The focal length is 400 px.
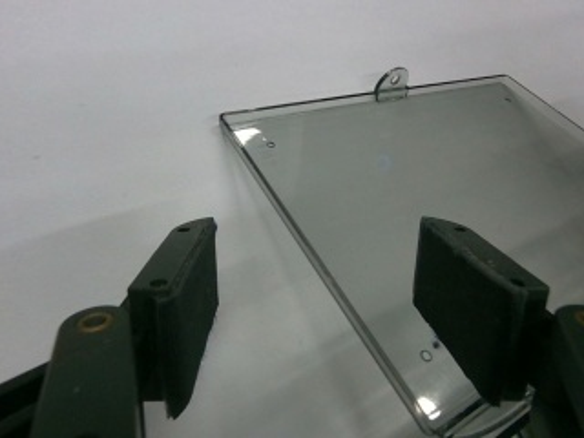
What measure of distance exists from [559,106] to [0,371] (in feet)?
1.015

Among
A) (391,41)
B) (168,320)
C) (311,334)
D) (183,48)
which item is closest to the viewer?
(168,320)

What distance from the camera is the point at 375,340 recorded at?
141mm

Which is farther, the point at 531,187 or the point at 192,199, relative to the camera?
the point at 531,187

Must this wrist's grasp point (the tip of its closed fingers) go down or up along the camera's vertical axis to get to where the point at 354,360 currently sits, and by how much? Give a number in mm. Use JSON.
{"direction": "down", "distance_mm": 41}

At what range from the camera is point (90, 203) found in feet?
0.415

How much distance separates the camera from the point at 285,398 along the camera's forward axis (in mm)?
124

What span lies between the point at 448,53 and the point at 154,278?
0.749ft

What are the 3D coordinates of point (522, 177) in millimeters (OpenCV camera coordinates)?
(120, -21, 208)

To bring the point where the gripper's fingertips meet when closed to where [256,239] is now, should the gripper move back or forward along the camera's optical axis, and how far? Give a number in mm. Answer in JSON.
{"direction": "forward", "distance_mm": 28}

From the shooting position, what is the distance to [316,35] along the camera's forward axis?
0.199 metres

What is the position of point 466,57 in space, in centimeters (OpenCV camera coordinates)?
(10.4, -9.7, 23.9)

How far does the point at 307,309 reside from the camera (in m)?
0.138

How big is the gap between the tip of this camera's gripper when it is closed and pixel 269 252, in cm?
3.2

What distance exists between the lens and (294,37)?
19.2 cm

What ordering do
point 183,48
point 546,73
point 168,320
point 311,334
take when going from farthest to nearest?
1. point 546,73
2. point 183,48
3. point 311,334
4. point 168,320

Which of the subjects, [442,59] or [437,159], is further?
[442,59]

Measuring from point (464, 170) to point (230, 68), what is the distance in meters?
0.121

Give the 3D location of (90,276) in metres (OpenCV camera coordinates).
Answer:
(-0.061, 0.017, 0.118)

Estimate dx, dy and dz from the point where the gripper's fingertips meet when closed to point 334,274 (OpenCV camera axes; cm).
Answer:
(0.8, 1.3, 3.3)

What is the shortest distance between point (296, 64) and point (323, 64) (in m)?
0.015

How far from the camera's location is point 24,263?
0.113 metres

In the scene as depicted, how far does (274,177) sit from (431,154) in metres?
0.084

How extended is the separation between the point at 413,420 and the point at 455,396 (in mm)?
16

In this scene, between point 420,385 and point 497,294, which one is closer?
point 497,294

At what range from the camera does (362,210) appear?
0.163 meters

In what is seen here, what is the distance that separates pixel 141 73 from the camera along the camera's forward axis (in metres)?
0.153
